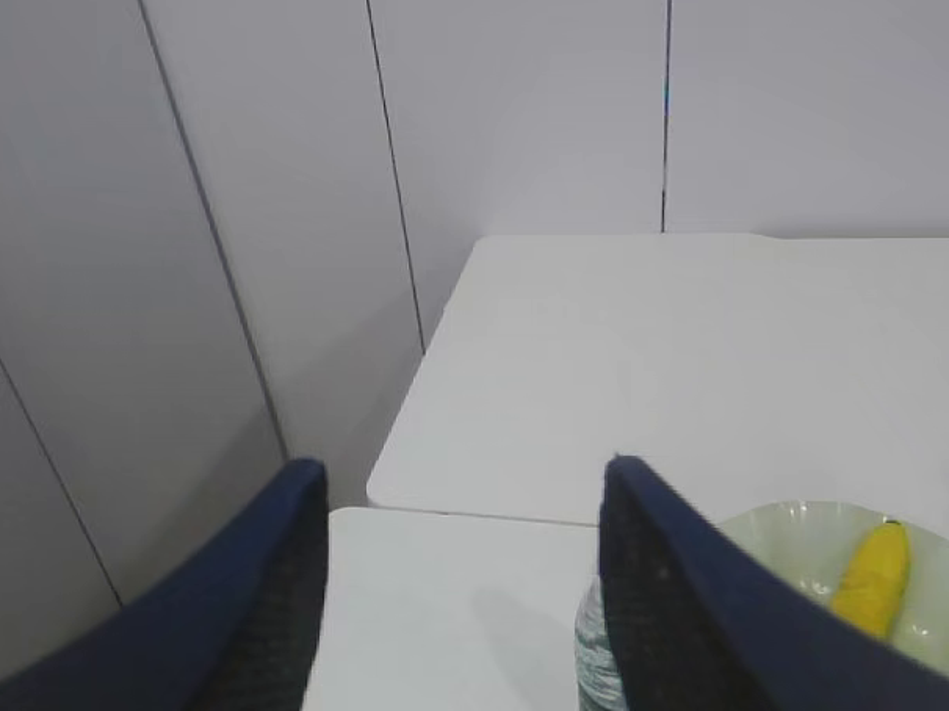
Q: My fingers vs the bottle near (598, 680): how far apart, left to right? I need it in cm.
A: 8.1 cm right
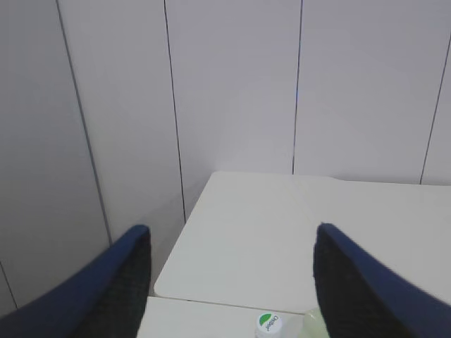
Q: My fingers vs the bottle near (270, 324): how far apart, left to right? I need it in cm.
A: 4.9 cm right
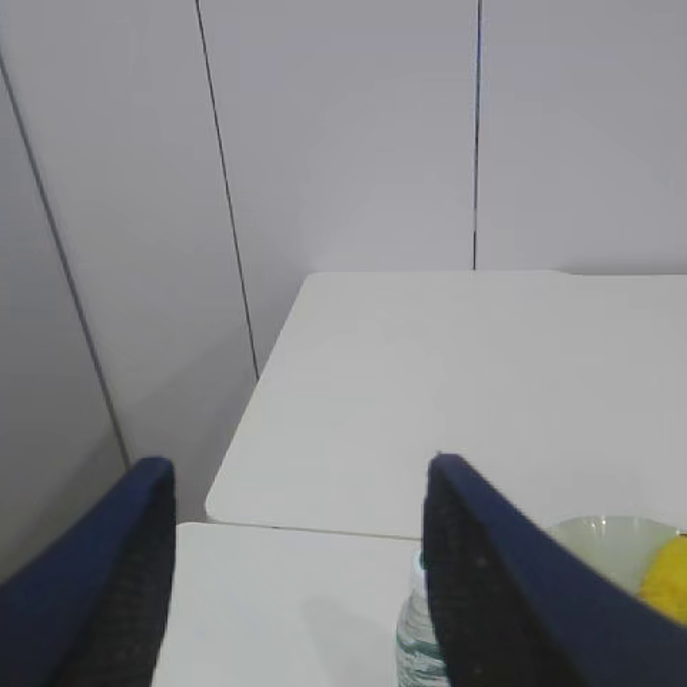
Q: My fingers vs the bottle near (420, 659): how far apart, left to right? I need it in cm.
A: 7.8 cm right
